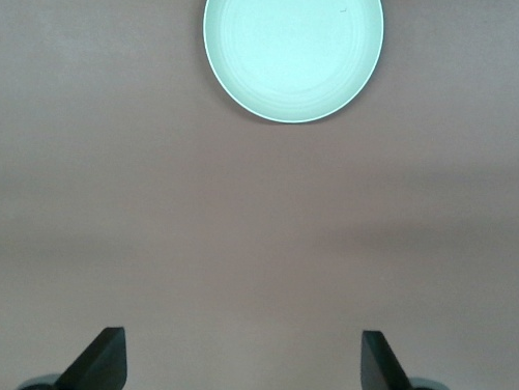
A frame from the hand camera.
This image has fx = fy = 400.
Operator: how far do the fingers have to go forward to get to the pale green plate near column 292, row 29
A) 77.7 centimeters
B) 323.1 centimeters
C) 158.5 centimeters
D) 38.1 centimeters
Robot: D
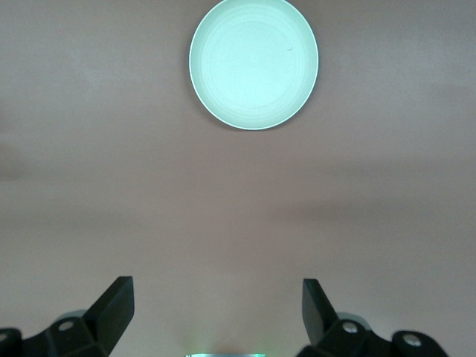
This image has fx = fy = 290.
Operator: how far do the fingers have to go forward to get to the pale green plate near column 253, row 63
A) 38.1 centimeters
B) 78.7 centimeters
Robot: A
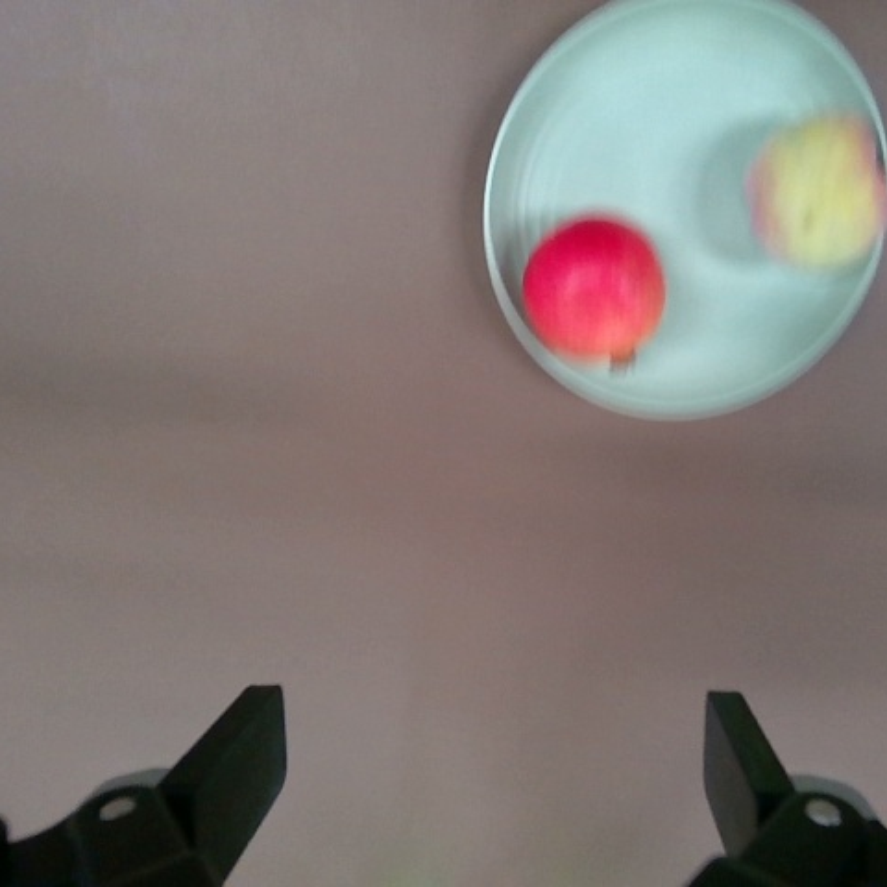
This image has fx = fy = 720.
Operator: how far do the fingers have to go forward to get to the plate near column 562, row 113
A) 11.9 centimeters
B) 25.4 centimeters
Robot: B
